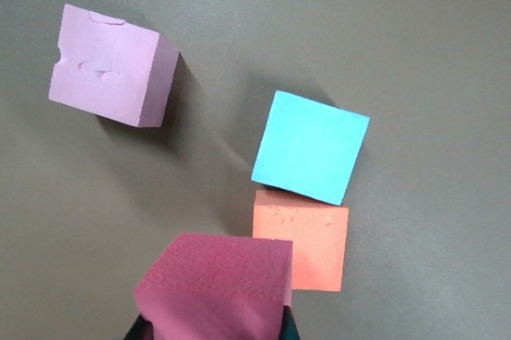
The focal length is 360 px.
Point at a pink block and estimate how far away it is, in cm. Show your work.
Position in the image: (112, 72)
Edge pixels: (61, 53), (170, 85)
Apparent span = √((170 - 61)² + (85 - 53)²) = 114 px
Physical span ≈ 7.5 cm
Depth = focal length · physical span / apparent span = 360 · 7.5 / 114 = 23.7 cm
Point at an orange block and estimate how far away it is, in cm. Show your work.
Position in the image: (285, 215)
Edge pixels: (253, 236), (344, 245)
Apparent span = √((344 - 253)² + (245 - 236)²) = 91 px
Physical span ≈ 6.1 cm
Depth = focal length · physical span / apparent span = 360 · 6.1 / 91 = 24.1 cm
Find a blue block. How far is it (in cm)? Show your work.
Position in the image: (312, 141)
Edge pixels: (264, 134), (354, 161)
Apparent span = √((354 - 264)² + (161 - 134)²) = 94 px
Physical span ≈ 5.9 cm
Depth = focal length · physical span / apparent span = 360 · 5.9 / 94 = 22.6 cm
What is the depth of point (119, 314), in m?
0.325
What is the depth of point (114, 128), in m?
0.291
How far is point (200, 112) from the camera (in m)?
0.284
